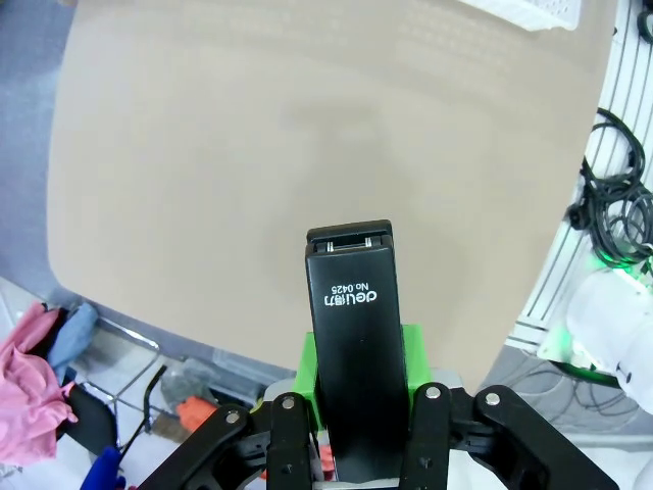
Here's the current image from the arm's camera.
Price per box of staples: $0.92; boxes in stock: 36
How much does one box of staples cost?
One box of staples costs $0.92.

Distance, point column 211, row 442 to point column 438, row 464 in cm? Digits only.
6.1

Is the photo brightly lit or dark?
Brightly lit

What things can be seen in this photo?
A stapler held in a gripper, a table, coiled cables, a white basket at the top edge and some pink cloth.

Taking depth into account, what's the distance between point column 112, row 445 and the black stapler at column 356, row 357 in cm? Digits only.
178.4

Report the depth value at point column 179, row 112. (in cm) Digits only.
33.6

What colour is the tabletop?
Beige

What's the depth of point column 583, row 52 in this frame in cm? Digits only.
28.0

